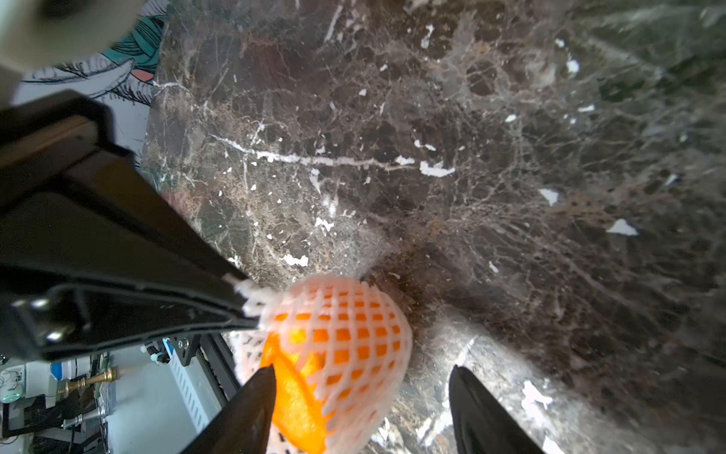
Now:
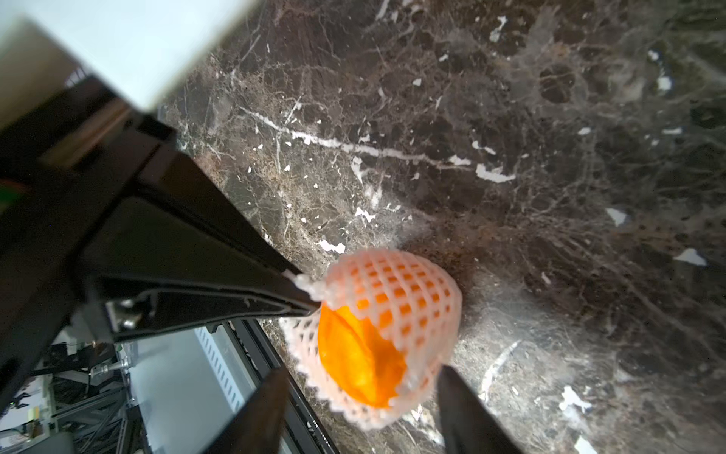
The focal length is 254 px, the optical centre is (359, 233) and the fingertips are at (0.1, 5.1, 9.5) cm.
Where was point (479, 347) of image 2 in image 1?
[438, 349]
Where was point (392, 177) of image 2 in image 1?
[346, 184]
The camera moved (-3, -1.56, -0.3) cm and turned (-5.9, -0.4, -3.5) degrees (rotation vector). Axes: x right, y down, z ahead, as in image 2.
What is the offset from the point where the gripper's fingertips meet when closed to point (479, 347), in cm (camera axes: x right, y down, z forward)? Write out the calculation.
Match in image 1: (438, 349)
Lens distortion: small
Without the rotation = (438, 349) rotated by (5.9, 0.4, 3.5) degrees = (430, 323)
Shift in x = 430 - 479 = -49 px
Pixels from centre = 430 - 359 = 71 px
Depth = (focal length · move right - pixels from centre · move ahead) / shift = (254 · (-3) - 71 · (-0.3)) / (-49) = (-762 - (-21.3)) / (-49) = -740.7 / (-49) = 15.1 cm
Right of the camera ≈ 7.1 cm
Down from the camera ≈ 6.3 cm
Offset = (right, down, depth) - fingertips = (7.1, 6.3, 15.1) - (0.1, 5.1, 9.5) = (7.0, 1.2, 5.6) cm
Between the fingers? no
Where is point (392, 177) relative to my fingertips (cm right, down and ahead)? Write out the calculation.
Match in image 1: (346, 184)
Lens distortion: small
Without the rotation = (346, 184) rotated by (5.9, 0.4, 3.5) degrees = (351, 156)
Shift in x = 351 - 392 = -41 px
Pixels from centre = 351 - 359 = -8 px
Depth = (focal length · move right - pixels from centre · move ahead) / shift = (254 · (-3) - (-8) · (-0.3)) / (-41) = (-762 - 2.4) / (-41) = -764.4 / (-41) = 18.6 cm
Right of the camera ≈ 2.4 cm
Down from the camera ≈ -3.8 cm
Offset = (right, down, depth) - fingertips = (2.4, -3.8, 18.6) - (0.1, 5.1, 9.5) = (2.3, -8.9, 9.1) cm
Between the fingers? no
